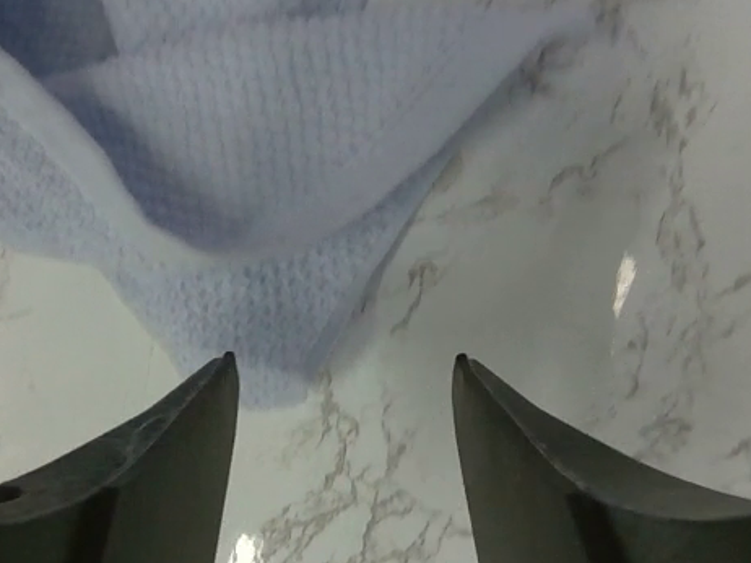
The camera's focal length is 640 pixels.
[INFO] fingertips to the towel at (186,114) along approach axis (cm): 7.3
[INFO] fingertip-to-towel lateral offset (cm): left: 4.4
